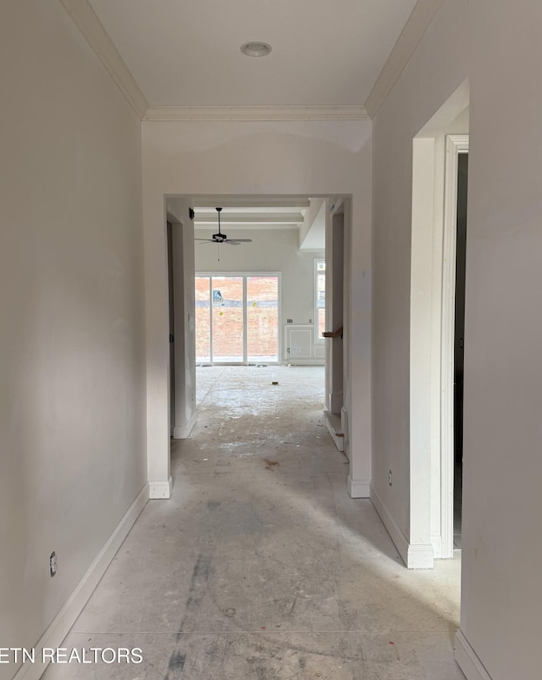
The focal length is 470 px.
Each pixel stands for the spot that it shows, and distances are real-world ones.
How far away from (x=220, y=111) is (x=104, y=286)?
1.55m

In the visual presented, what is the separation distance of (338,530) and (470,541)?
1.32 metres

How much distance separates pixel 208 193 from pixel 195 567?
92.4 inches

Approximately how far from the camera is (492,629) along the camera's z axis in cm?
153

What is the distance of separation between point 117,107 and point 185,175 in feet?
2.19

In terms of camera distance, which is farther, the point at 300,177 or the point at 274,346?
the point at 274,346

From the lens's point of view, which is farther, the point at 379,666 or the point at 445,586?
the point at 445,586

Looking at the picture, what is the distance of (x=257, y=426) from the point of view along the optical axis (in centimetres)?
536

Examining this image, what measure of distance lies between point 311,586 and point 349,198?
2.48 m

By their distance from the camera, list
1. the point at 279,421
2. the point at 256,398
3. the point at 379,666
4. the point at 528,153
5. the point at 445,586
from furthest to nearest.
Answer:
the point at 256,398
the point at 279,421
the point at 445,586
the point at 379,666
the point at 528,153

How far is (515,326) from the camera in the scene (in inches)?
54.0

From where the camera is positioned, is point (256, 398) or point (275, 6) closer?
point (275, 6)

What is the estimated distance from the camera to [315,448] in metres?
4.52

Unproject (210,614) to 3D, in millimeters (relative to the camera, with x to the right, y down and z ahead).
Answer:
(-271, 1220, 2096)

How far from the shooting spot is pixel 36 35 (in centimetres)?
171

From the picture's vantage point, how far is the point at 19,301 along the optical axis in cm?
160

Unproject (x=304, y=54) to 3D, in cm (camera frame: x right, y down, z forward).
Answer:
(18, -153, 250)

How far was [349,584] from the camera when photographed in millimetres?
2327

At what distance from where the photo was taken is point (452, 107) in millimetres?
1965

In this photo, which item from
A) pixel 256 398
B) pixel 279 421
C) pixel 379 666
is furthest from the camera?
pixel 256 398

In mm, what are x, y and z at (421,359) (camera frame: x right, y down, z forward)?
(778, 99, 2420)

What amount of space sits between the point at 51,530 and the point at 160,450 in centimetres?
156

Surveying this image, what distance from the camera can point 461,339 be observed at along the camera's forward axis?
3.74 metres
